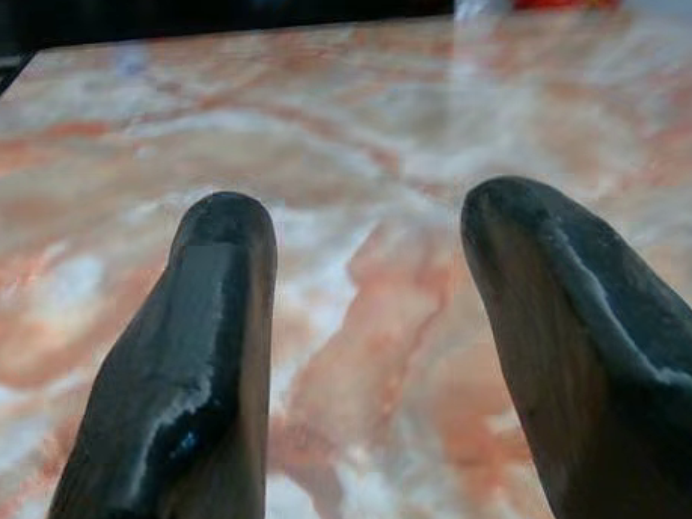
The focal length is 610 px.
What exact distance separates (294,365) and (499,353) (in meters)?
0.15

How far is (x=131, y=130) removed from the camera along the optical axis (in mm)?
486

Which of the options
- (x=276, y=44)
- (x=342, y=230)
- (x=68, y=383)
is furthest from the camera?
(x=276, y=44)

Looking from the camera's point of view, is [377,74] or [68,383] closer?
[68,383]

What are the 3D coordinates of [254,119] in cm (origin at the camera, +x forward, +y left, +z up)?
(49.9, 7.7, 11.6)

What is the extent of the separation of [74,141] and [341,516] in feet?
1.31

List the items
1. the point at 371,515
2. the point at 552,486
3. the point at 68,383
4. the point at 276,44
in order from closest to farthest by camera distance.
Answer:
the point at 552,486 → the point at 371,515 → the point at 68,383 → the point at 276,44

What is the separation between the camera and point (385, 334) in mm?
252

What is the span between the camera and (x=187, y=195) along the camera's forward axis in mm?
373

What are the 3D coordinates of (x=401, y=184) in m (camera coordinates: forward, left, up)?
(0.381, -0.034, 0.047)

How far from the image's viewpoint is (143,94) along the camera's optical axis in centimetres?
57.8

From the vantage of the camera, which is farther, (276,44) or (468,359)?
(276,44)

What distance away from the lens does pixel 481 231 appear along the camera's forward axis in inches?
3.80

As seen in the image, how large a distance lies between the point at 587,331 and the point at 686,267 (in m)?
0.26

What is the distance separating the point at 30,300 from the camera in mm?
275

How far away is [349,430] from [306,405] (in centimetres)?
1.9

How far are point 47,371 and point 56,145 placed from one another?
0.931ft

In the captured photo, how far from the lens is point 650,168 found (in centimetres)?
40.3

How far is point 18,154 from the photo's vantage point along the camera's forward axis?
44.7 centimetres

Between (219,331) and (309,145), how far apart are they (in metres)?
0.39

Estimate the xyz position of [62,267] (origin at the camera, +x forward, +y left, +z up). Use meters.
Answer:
(0.301, 0.144, -0.004)

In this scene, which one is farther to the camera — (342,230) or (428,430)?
(342,230)

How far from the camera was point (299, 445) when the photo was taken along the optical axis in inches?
7.95
